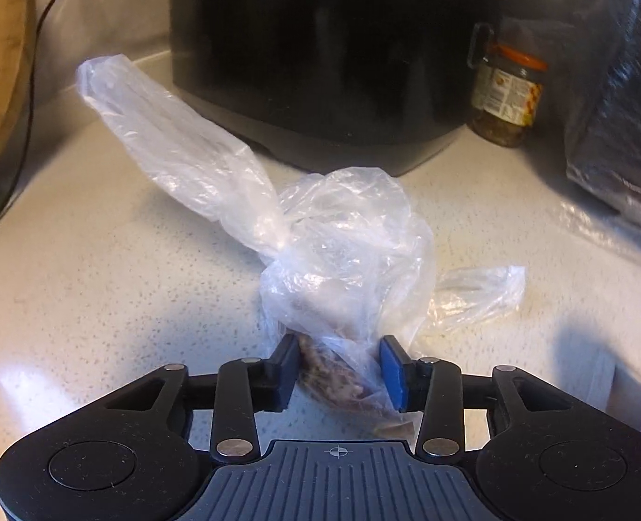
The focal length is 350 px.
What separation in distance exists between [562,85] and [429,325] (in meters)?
0.341

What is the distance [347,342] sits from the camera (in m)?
0.134

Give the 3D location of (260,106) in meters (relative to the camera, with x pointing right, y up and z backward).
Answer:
(-0.053, 0.133, -0.280)

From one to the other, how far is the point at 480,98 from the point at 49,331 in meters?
0.469

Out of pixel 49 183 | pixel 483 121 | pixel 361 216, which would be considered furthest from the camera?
pixel 483 121

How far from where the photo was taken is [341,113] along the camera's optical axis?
26.1cm

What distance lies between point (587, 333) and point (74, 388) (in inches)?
12.26

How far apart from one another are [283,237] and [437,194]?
17.0cm

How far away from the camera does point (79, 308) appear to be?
180 mm

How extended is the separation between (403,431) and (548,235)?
8.32 inches

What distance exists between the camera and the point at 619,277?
212 millimetres

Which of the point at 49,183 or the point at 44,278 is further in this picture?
the point at 49,183

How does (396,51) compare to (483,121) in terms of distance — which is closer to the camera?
(396,51)

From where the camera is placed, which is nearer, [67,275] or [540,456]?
[540,456]

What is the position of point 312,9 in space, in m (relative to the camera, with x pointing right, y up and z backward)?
(-0.008, 0.186, -0.212)

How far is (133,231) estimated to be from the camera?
0.228m

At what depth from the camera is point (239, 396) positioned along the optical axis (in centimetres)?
8.1

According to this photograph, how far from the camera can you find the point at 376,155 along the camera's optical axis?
0.275 m

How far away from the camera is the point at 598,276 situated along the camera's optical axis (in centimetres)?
21.2

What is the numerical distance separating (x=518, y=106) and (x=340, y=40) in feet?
0.785

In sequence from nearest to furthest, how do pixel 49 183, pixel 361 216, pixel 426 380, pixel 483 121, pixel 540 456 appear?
pixel 540 456
pixel 426 380
pixel 361 216
pixel 49 183
pixel 483 121

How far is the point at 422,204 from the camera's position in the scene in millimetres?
265

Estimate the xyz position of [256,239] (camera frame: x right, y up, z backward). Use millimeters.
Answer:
(-29, 10, -157)
